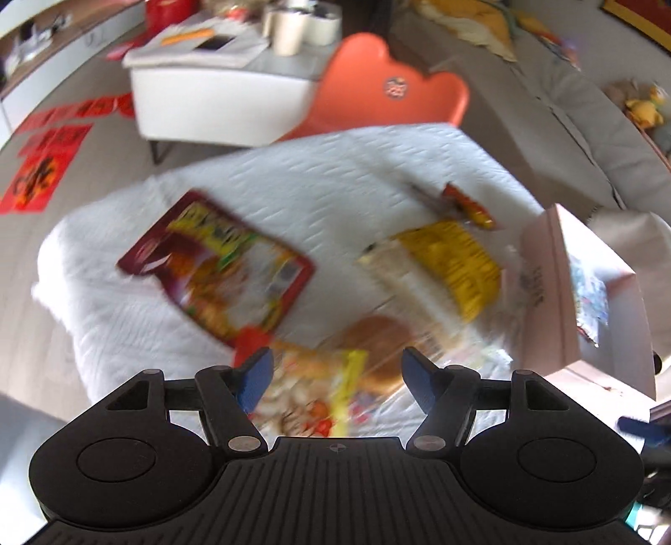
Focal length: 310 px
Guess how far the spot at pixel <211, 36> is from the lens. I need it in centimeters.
Looks like 64.3 cm.
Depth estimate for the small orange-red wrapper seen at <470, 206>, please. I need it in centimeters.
I'd estimate 27.5 cm.
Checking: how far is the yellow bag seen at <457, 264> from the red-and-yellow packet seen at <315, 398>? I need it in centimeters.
I'd say 16.0 cm.
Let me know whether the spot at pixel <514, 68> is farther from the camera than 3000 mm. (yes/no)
No
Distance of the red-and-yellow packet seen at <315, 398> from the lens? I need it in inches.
Maybe 6.8 in.
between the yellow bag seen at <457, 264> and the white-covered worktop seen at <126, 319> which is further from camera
The yellow bag is more distant.
